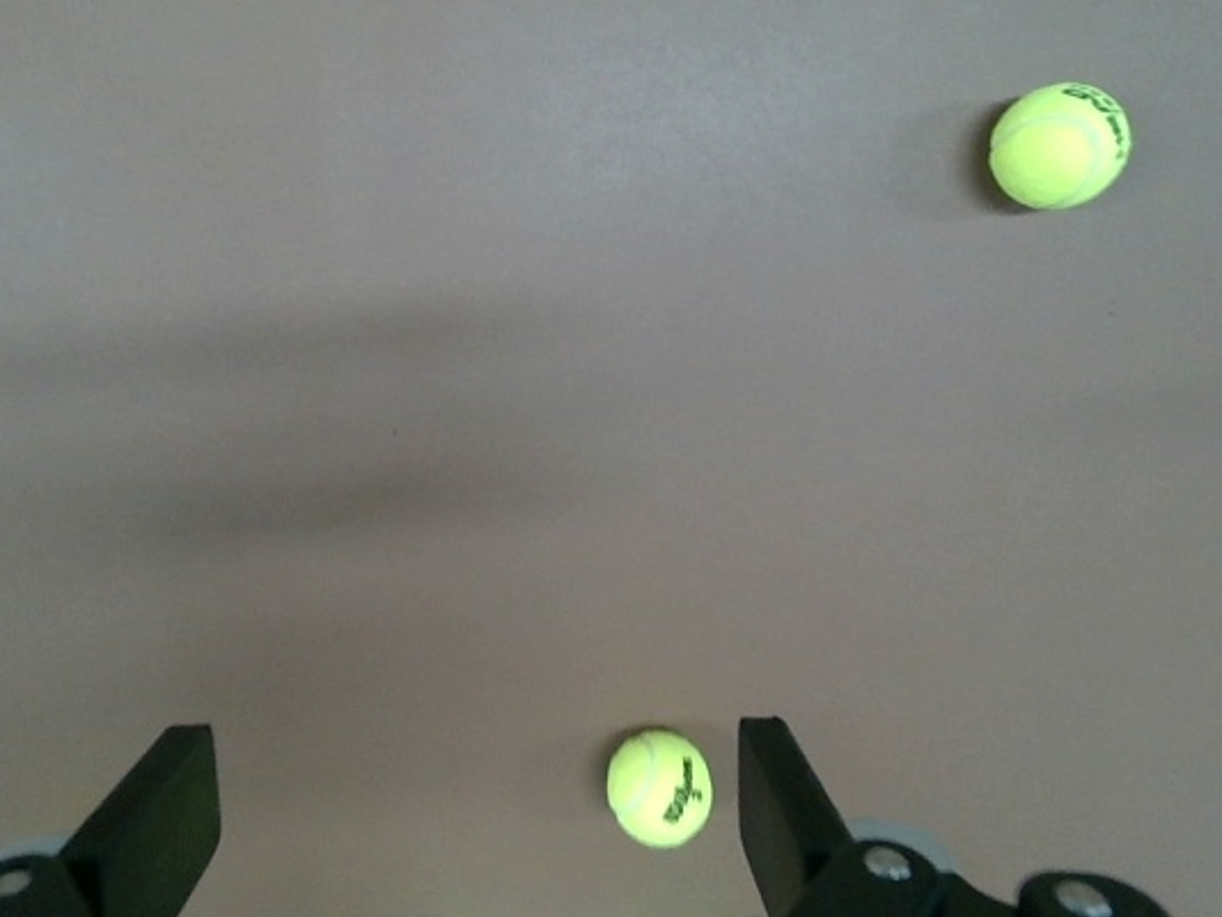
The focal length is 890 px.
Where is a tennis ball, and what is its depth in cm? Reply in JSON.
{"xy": [1064, 140], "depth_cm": 46.0}
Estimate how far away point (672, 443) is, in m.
0.556
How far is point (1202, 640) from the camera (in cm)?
58.9
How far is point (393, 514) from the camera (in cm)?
56.7
